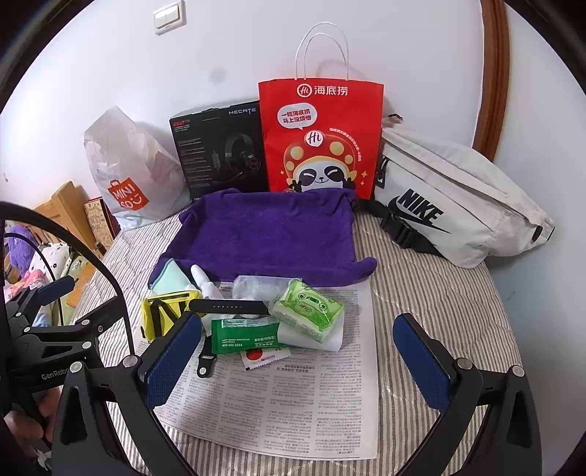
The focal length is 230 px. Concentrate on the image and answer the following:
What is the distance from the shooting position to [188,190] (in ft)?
1.698

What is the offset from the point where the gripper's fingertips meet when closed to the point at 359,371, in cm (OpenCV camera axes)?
(7.6, 11.7, 11.5)

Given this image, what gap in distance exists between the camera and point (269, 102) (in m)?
0.351

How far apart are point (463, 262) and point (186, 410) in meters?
0.507

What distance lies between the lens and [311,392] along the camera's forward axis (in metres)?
0.231

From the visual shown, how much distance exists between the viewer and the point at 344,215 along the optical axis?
1.370 feet

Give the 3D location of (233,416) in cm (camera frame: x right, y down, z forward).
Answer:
(-7.7, 20.1, 20.9)

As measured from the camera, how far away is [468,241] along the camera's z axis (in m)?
0.302

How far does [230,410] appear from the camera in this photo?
21.4 centimetres

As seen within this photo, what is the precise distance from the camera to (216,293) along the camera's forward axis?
12.44 inches

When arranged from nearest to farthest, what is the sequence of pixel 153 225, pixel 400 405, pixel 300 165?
pixel 400 405 < pixel 300 165 < pixel 153 225

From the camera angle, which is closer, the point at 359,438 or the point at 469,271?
the point at 359,438

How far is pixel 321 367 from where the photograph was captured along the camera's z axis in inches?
10.10

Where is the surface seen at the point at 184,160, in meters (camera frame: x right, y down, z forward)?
(-0.260, -0.205, 0.447)

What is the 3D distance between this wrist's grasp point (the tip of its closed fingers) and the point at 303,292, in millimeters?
140

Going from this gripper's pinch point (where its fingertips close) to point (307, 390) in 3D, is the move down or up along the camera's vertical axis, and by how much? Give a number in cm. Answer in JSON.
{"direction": "down", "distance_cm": 13.4}

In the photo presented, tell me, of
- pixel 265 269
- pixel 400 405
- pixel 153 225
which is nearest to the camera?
pixel 400 405

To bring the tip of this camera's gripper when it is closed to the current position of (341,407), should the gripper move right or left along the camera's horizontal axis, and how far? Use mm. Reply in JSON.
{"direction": "right", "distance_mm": 51}

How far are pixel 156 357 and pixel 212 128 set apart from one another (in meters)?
0.453

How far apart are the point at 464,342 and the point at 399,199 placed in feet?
0.938

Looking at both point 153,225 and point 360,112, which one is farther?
point 153,225

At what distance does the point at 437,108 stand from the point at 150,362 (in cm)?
64.8

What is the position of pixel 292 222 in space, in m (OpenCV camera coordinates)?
(-0.009, -0.053, 0.451)

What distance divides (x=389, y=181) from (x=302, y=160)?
18.0 centimetres

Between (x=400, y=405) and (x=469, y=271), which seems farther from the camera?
(x=469, y=271)

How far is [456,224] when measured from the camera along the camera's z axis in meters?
0.311

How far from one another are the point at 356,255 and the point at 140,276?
0.428m
